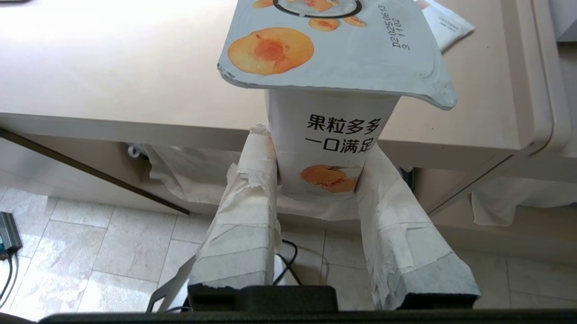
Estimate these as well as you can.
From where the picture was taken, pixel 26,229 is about 1651 millimetres away.
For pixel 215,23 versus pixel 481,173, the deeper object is pixel 215,23.
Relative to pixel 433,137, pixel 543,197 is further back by 322 millimetres.
